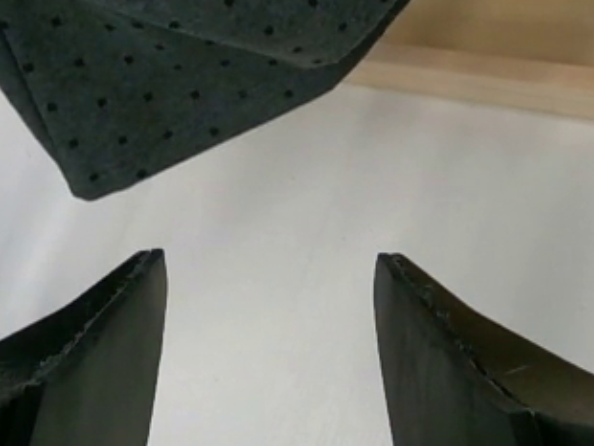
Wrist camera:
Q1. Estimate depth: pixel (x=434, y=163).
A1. 55.9 cm

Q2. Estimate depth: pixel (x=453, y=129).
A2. 55.8 cm

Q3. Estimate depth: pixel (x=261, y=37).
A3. 30.4 cm

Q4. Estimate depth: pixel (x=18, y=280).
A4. 71.8 cm

